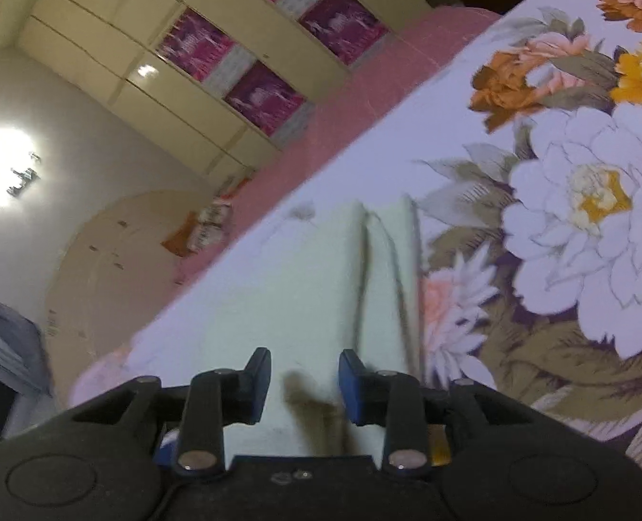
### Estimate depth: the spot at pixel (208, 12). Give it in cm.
181 cm

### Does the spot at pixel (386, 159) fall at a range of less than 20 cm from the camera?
No

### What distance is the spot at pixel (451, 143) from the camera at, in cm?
24 cm

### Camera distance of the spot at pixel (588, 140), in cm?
14 cm

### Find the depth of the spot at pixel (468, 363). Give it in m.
0.14 m

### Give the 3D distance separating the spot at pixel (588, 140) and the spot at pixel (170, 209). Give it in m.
2.20 m

